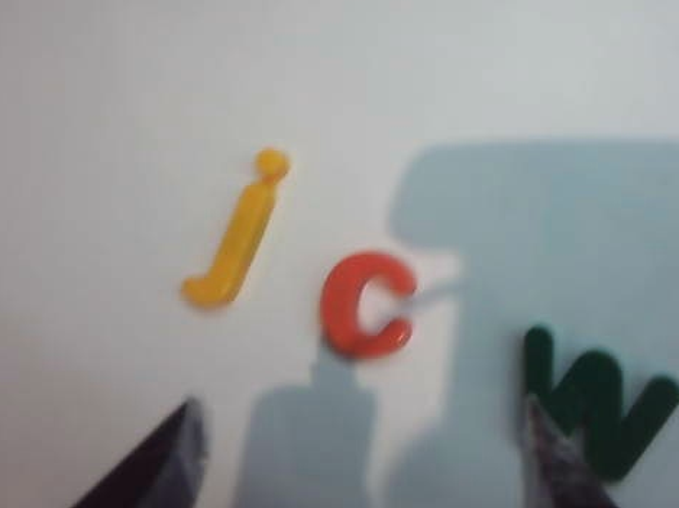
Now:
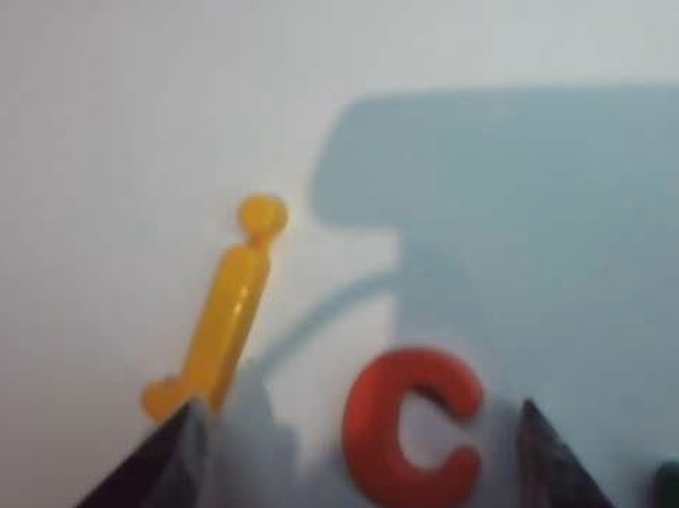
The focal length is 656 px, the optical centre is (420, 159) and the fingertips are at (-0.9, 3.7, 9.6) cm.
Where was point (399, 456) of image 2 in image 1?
[356, 323]
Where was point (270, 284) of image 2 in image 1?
[276, 211]
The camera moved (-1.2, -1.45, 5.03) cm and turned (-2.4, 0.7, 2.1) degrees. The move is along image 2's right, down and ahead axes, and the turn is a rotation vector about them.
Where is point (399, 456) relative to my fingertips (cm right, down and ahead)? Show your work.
In image 1: (356, 323)
Lens distortion: small
Without the rotation = (356, 323) rotated by (2.4, -0.7, -2.1) degrees = (354, 297)
Parallax in y = 297 - 456 = -159 px
Pixels from centre = 297 - 159 = 138 px
Depth = (focal length · move down - pixels from centre · move ahead) / parallax = (656 · (-1.45) - 138 · 5.03) / (-159) = (-951.2 - 694.14) / (-159) = -1645.34 / (-159) = 10.3 cm
Right of the camera = (x - centre x) · depth / focal length = (399 - 420) · 10.3 / 656 = -0.3 cm
Down from the camera = (y - centre y) · depth / focal length = (456 - 159) · 10.3 / 656 = 4.7 cm
From the fingertips = (right, down, depth) - fingertips = (-0.3, 4.7, 10.3) - (-0.9, 3.7, 9.6) = (0.6, 1.0, 0.7) cm
Between the fingers? maybe
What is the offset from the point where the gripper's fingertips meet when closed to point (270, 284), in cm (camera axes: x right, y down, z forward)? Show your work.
In image 1: (276, 211)
Lens distortion: small
Without the rotation = (276, 211) rotated by (2.4, -0.7, -2.1) degrees = (269, 189)
Parallax in y = 189 - 284 = -95 px
Pixels from centre = 189 - 159 = 30 px
Depth = (focal length · move down - pixels from centre · move ahead) / parallax = (656 · (-1.45) - 30 · 5.03) / (-95) = (-951.2 - 150.9) / (-95) = -1102.1 / (-95) = 11.6 cm
Right of the camera = (x - centre x) · depth / focal length = (270 - 420) · 11.6 / 656 = -2.7 cm
Down from the camera = (y - centre y) · depth / focal length = (284 - 159) · 11.6 / 656 = 2.2 cm
From the fingertips = (right, down, depth) - fingertips = (-2.7, 2.2, 11.6) - (-0.9, 3.7, 9.6) = (-1.8, -1.5, 2.0) cm
Between the fingers? no
